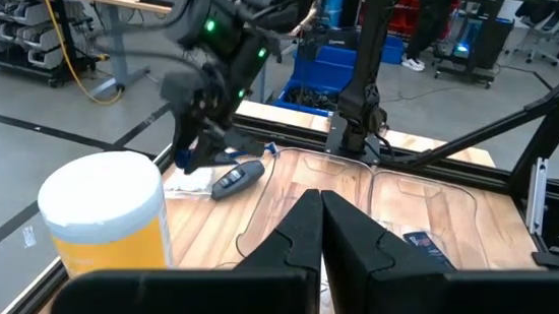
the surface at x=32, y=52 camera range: 250.6 cm
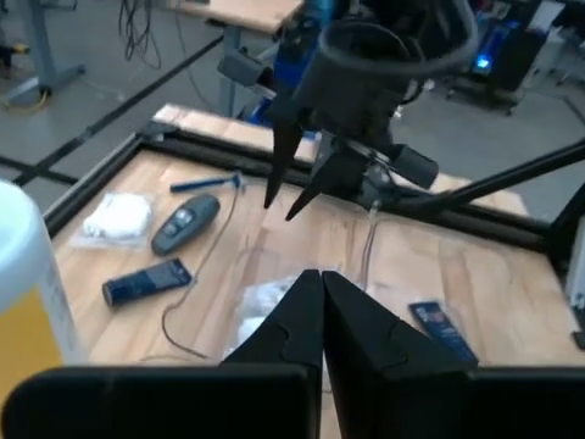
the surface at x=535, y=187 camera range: 260.2 cm
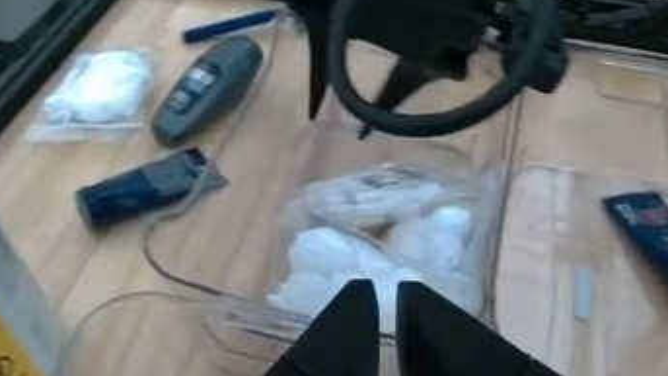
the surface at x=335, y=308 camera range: 9.2 cm
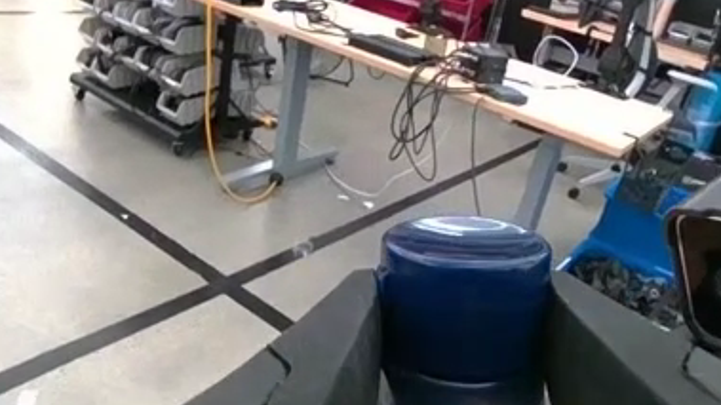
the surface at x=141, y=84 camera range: 305.1 cm
